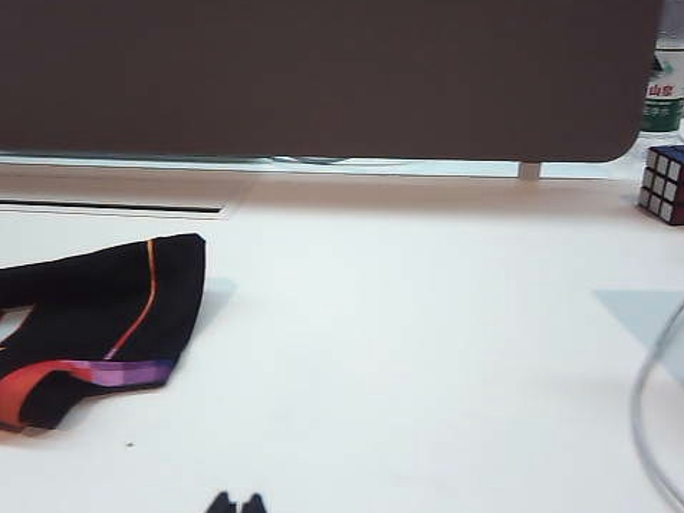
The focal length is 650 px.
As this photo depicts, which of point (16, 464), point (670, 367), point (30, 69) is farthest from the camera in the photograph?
point (30, 69)

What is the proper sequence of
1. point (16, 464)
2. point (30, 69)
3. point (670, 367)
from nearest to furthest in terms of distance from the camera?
point (16, 464) → point (670, 367) → point (30, 69)

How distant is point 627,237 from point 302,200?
1.003ft

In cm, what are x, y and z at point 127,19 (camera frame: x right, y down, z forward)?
(-23.0, -25.4, 69.5)

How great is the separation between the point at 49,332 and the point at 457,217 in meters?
0.378

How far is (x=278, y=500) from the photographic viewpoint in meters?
0.313

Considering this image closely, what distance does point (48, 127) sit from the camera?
30.31 inches

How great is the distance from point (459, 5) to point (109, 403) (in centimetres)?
49.5

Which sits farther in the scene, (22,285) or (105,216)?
(105,216)

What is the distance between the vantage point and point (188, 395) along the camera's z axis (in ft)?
1.262

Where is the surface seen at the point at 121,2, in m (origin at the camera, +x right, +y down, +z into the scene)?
(-0.233, -0.269, 0.687)

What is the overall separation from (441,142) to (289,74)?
7.09 inches

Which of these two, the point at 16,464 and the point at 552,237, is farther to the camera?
the point at 552,237

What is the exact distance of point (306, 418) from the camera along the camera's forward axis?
14.43 inches

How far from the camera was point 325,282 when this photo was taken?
1.687 ft

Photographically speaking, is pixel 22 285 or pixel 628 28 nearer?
pixel 22 285

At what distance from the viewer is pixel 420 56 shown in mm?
677

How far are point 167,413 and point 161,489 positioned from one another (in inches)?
2.33

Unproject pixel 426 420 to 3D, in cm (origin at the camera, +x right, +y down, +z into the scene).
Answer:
(4.7, 9.1, 36.6)

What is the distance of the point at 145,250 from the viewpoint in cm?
47.5

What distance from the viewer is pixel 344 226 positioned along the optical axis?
24.28 inches

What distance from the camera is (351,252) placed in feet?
1.850

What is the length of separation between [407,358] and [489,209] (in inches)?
10.89
